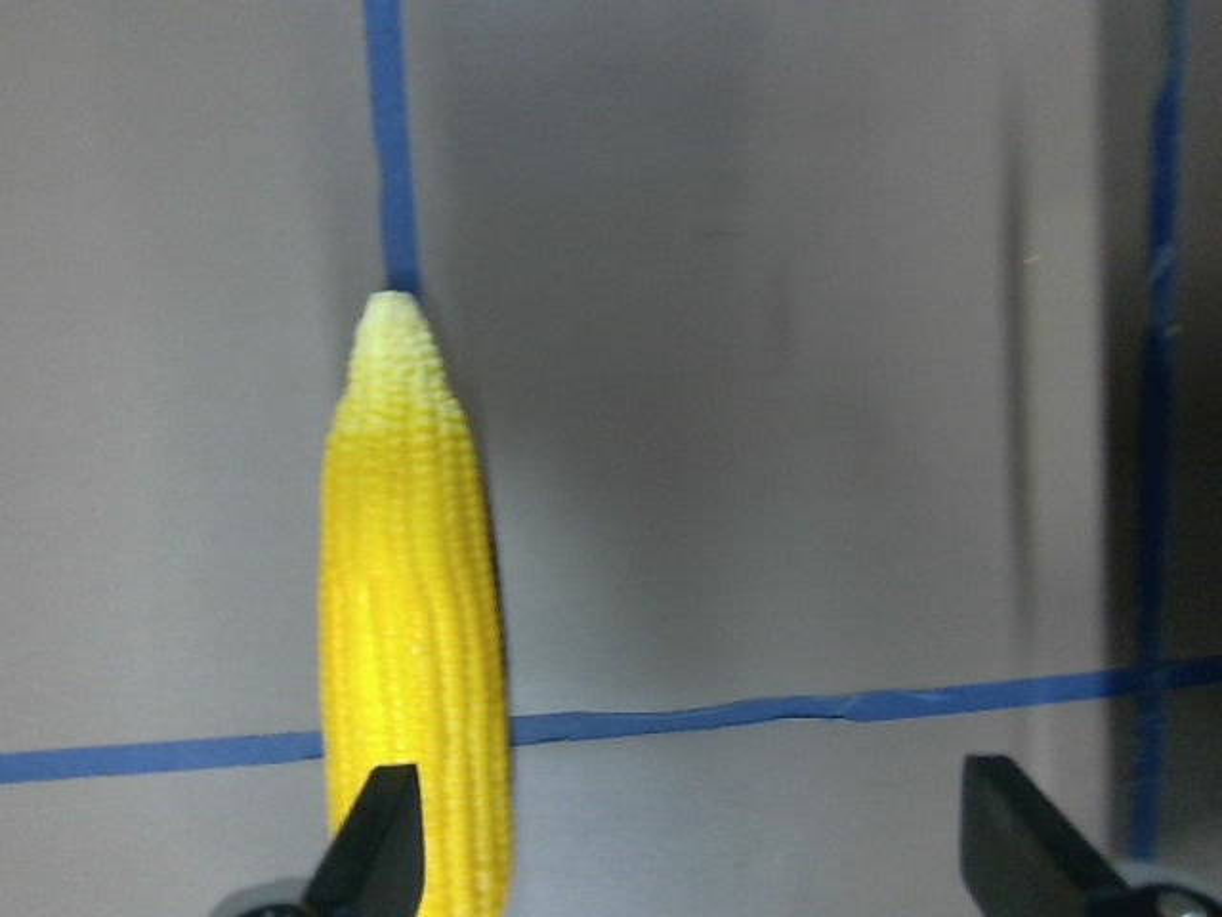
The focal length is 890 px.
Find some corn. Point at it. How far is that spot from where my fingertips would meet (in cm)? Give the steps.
Where the fingertips would meet: at (684, 779), depth ~ 16.0 cm
Corn: at (409, 621), depth ~ 24.2 cm
Ahead = object depth - fingertip depth = 24.2 - 16.0 = 8.2 cm
Right of the fingertips ~ -6.9 cm
Down from the fingertips ~ -1.4 cm
Total distance = sqrt(ahead**2 + right**2 + down**2) = sqrt(8.2**2 + (-6.9)**2 + (-1.4)**2) = 10.8 cm
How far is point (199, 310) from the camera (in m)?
0.247
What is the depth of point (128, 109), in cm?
23.8
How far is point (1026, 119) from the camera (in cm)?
25.8
